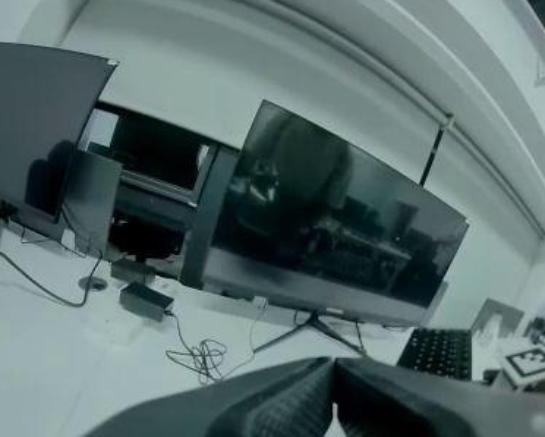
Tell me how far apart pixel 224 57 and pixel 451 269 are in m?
1.548

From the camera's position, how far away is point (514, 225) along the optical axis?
1.046 m

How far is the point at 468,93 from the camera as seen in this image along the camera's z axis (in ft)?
2.167

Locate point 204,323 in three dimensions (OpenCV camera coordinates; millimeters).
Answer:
(-159, 226, 465)

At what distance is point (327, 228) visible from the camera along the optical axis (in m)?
0.442

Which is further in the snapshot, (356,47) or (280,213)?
(356,47)

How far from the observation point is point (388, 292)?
482mm

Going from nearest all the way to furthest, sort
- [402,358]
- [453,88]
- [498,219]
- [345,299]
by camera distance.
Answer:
[402,358]
[345,299]
[453,88]
[498,219]

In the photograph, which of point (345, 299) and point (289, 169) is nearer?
point (289, 169)

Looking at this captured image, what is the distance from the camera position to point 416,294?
19.35 inches

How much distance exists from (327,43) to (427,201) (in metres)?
0.794

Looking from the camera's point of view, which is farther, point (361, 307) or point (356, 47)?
point (356, 47)

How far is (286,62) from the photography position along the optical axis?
2.619 feet

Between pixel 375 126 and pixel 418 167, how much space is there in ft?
0.973

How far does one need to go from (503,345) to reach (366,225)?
1.511 meters

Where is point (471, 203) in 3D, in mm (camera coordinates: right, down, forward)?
(1141, -130, 968)

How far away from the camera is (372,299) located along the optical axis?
0.481m

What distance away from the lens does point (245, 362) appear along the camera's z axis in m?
0.377

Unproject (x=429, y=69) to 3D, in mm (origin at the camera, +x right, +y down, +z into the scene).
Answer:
(600, -651, 689)

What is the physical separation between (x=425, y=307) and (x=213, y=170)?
873 mm

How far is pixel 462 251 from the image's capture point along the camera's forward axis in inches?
39.31

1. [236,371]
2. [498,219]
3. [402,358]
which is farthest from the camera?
[498,219]

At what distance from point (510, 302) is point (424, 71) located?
2.116 metres
